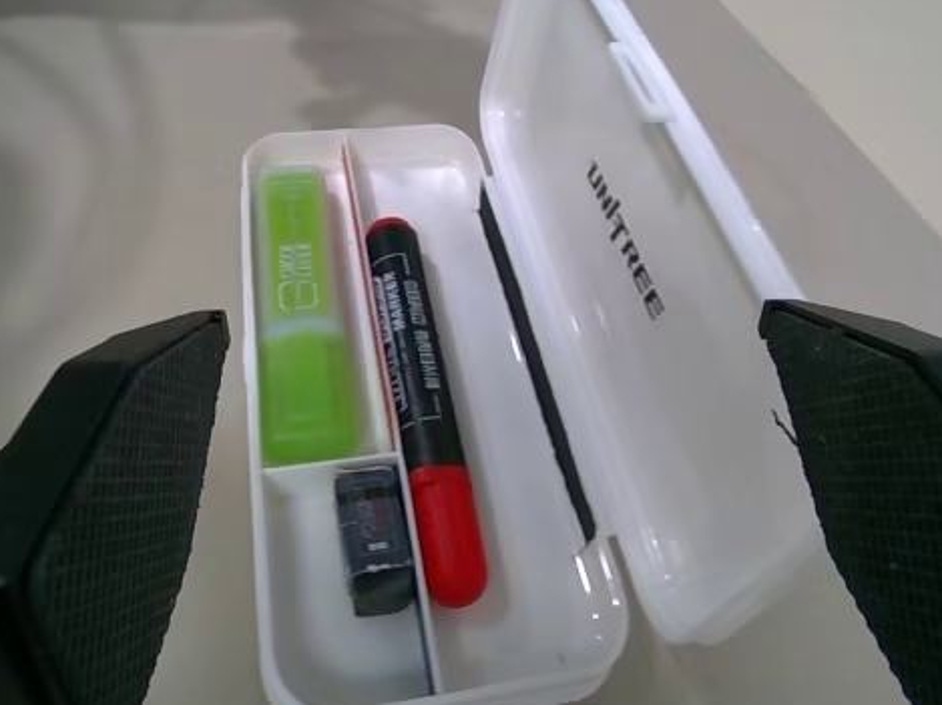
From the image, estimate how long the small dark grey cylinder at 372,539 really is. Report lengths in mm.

35

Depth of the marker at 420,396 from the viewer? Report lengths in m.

0.214

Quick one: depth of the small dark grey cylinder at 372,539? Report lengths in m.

0.187

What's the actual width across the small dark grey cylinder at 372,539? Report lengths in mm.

16

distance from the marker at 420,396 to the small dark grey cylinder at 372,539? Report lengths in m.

0.042

